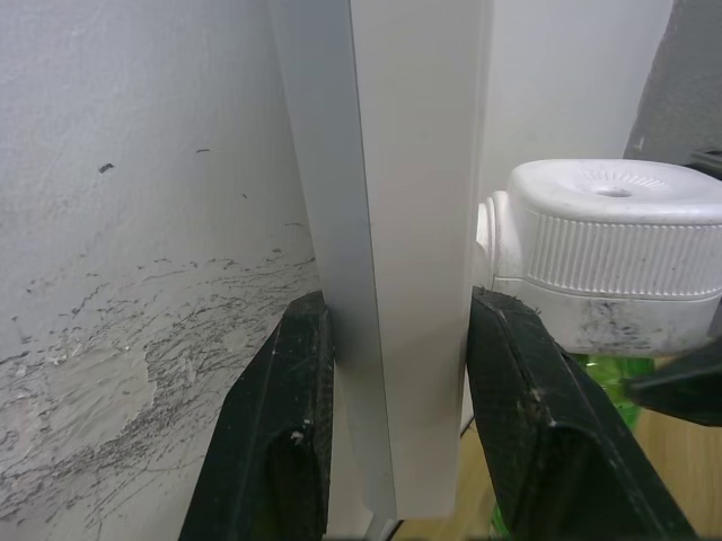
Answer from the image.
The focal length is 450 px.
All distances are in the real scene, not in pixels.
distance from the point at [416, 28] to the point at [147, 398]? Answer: 116 millimeters
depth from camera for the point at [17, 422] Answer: 106 millimeters
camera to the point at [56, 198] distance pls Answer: 87 millimeters
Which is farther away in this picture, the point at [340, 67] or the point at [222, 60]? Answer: the point at [222, 60]
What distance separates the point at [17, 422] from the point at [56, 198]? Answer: 58 millimeters
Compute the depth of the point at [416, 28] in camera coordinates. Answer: 62 millimeters
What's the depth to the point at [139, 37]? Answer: 89 millimeters
